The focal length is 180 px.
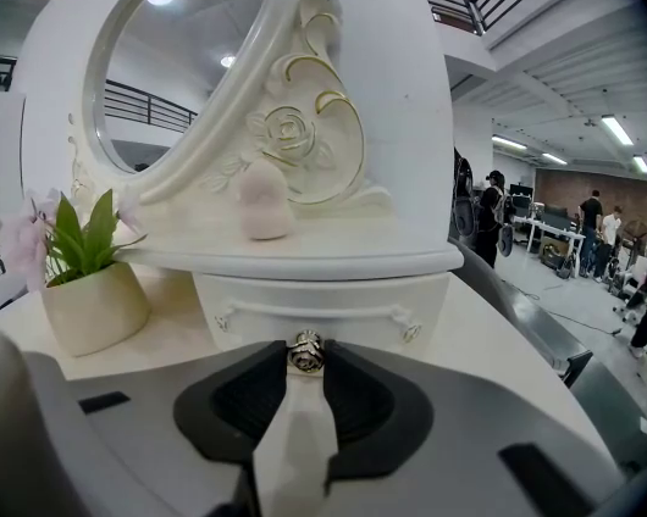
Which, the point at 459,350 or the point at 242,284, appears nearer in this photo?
the point at 242,284

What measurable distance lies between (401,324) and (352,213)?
142 mm

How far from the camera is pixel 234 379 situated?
0.06 m

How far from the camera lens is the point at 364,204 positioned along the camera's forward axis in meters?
0.21

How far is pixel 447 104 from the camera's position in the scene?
197 mm

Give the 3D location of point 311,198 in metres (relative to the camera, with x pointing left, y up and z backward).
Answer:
(0.013, 0.071, -0.209)

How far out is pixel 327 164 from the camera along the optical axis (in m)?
0.20

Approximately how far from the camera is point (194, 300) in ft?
0.67

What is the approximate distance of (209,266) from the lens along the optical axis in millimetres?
112

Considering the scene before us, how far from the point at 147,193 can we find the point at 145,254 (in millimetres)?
176

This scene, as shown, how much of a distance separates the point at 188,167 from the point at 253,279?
0.20 metres

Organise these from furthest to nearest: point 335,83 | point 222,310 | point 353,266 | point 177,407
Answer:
1. point 335,83
2. point 222,310
3. point 353,266
4. point 177,407

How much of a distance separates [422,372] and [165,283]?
0.34 metres

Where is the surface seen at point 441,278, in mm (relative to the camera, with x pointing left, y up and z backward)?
(-79, -14, -114)

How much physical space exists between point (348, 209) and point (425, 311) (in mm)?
141

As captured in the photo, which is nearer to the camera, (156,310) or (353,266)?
(353,266)

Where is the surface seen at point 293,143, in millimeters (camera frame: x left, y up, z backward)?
(29, 119, -170)

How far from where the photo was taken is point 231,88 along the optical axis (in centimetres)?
15.2

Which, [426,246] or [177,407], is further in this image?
[426,246]

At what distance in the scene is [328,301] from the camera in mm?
109

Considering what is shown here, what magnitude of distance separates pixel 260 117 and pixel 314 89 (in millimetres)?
70

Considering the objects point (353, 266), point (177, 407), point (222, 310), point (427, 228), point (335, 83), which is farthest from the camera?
point (427, 228)

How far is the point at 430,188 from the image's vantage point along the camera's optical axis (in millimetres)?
238
